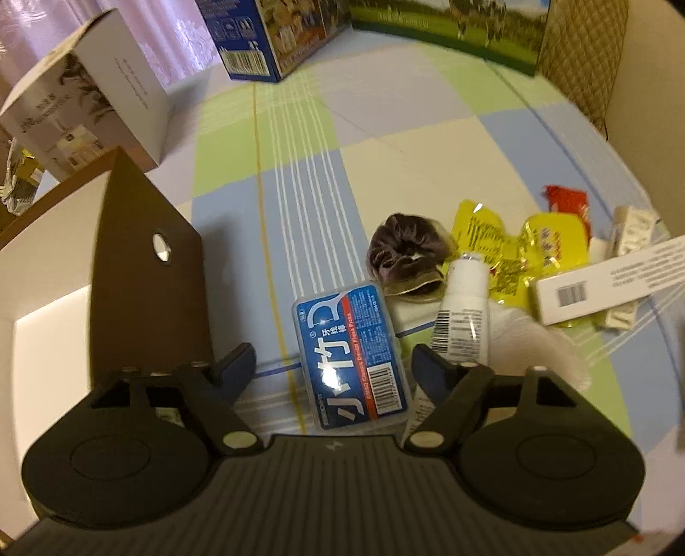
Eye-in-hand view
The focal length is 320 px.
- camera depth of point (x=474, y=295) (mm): 170
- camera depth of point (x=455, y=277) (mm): 178
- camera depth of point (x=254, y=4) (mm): 237
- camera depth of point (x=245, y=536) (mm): 35
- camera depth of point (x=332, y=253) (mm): 231
